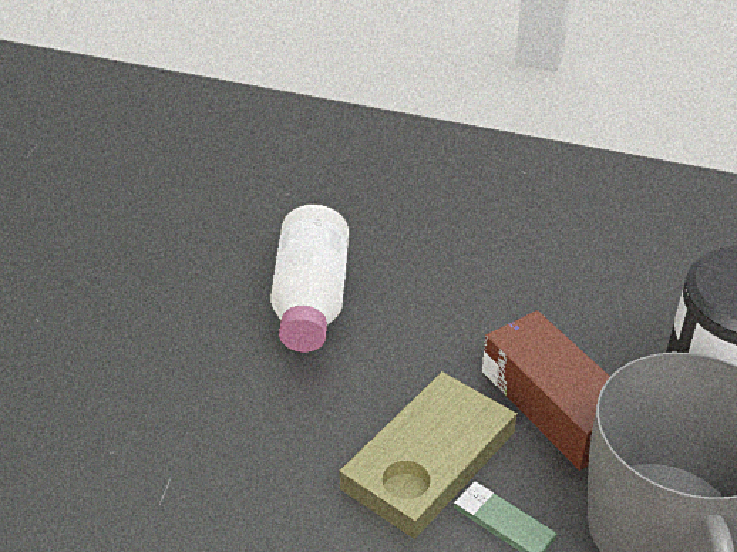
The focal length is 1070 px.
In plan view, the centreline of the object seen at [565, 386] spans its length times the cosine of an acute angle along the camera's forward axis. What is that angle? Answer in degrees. 32
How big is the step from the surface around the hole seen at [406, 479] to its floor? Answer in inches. 0.5
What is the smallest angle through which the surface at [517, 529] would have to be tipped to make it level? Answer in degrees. 1
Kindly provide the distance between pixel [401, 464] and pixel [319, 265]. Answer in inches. 6.0
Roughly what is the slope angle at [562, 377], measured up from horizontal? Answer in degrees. 0
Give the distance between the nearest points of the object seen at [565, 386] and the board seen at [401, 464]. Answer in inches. 0.5
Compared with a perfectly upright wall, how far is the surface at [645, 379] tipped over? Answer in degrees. 2
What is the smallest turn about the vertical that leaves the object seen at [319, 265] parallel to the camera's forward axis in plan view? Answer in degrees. 3
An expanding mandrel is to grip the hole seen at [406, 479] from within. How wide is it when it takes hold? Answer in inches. 1.1
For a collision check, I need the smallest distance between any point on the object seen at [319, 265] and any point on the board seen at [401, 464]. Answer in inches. 2.9
